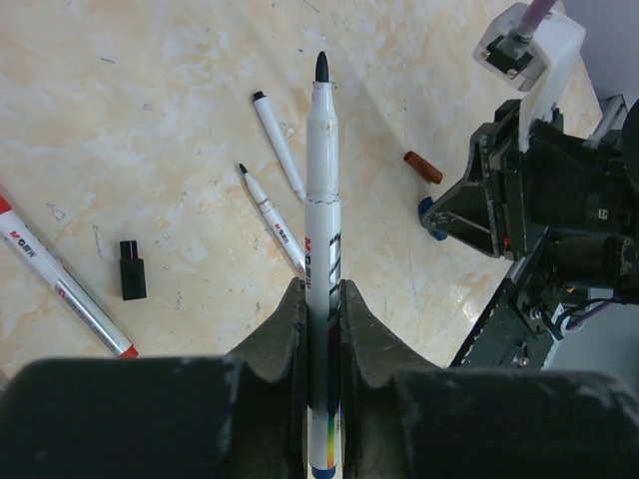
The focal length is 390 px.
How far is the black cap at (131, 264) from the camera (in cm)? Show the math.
Physical size ≈ 3.3 cm
Edge pixels: (130, 240), (134, 299)
Size in the image = √((134 − 130)² + (299 − 240)²) = 59 px
Depth = focal length × physical size / size in the image = 390 × 3.3 / 59 = 21.8 cm
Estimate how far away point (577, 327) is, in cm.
49.7
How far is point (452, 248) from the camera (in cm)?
37.9
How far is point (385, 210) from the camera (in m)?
0.334
